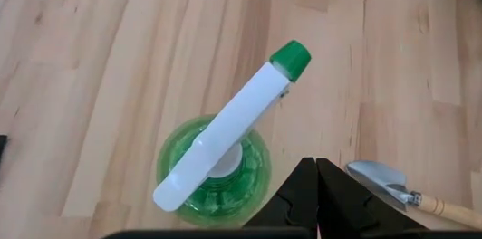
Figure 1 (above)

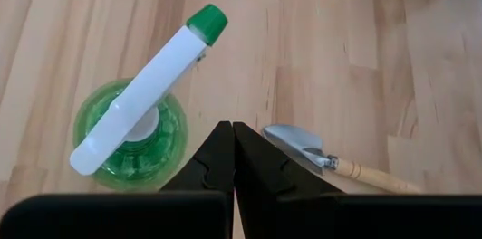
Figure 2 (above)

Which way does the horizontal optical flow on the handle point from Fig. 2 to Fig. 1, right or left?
Right
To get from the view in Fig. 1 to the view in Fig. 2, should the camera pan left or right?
Right
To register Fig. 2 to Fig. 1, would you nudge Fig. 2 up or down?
Down
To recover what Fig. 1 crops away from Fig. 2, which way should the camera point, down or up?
Down
